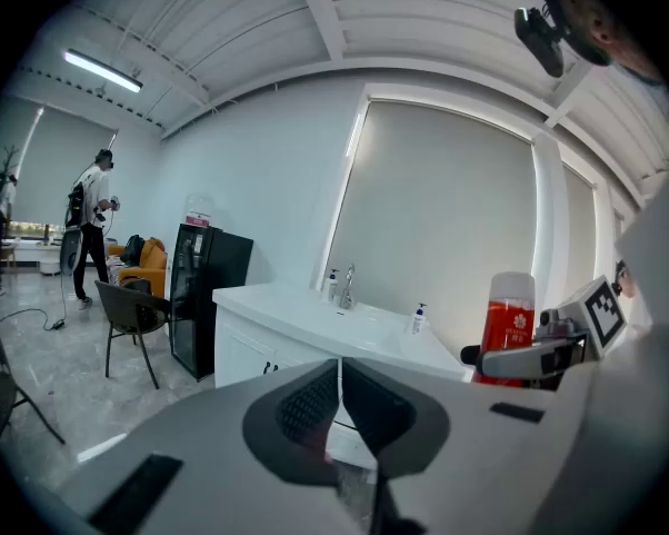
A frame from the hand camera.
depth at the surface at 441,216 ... 1.007 meters
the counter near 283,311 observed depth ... 0.623 meters
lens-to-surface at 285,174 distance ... 1.128 meters
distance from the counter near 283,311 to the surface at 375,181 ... 1.065 meters
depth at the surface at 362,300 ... 1.122 meters
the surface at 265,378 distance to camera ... 0.074 meters
